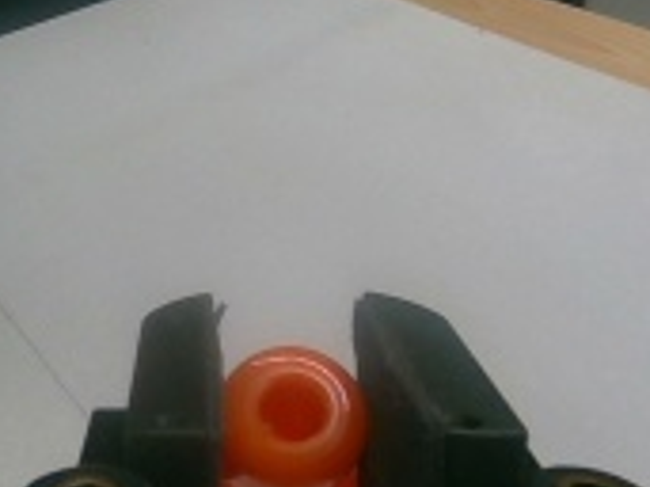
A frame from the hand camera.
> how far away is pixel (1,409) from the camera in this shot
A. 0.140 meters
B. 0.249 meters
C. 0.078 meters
B.
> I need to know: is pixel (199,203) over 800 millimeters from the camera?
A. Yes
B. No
B.
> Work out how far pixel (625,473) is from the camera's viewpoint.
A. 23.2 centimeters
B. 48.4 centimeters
A.
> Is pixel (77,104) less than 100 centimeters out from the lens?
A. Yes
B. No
A.
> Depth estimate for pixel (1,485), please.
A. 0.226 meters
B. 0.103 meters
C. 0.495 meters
A.
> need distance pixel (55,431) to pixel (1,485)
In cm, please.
2.3 centimeters
